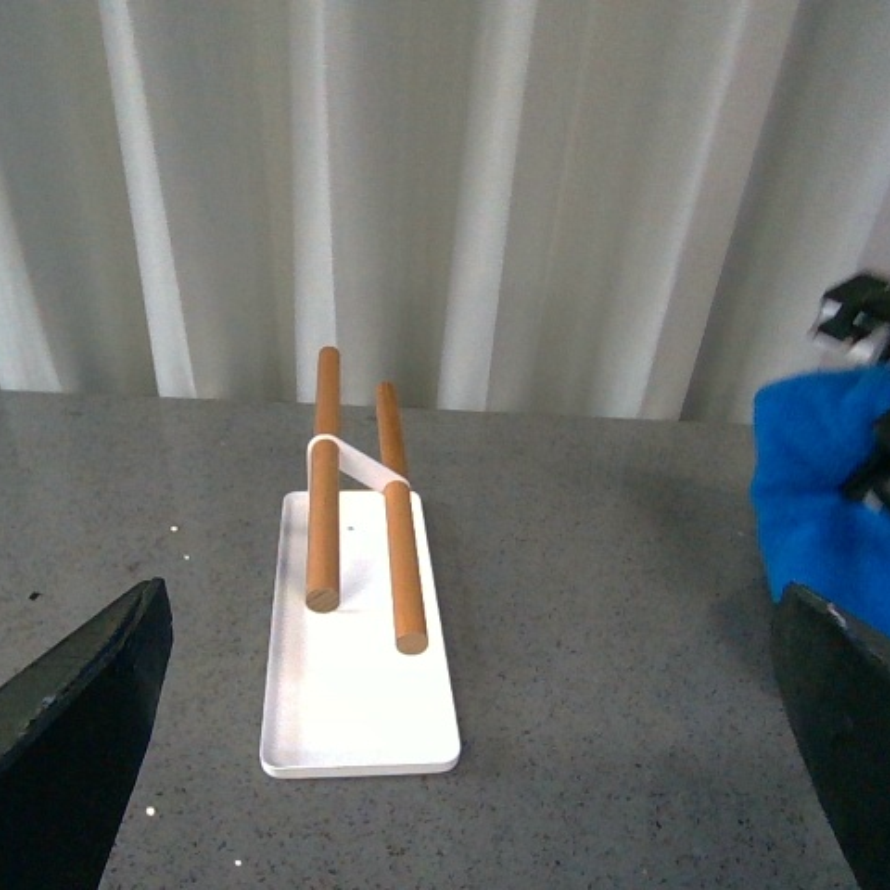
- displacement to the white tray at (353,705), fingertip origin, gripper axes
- left by 3.3 centimetres / down by 26.2 centimetres / forward by 21.4 centimetres
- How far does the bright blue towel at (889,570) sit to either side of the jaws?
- right by 25.3 centimetres
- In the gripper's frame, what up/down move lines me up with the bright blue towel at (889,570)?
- down by 17.7 centimetres
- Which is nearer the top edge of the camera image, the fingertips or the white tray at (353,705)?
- the fingertips
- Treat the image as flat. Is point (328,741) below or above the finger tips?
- below
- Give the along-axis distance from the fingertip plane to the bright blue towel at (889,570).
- 22.8 centimetres
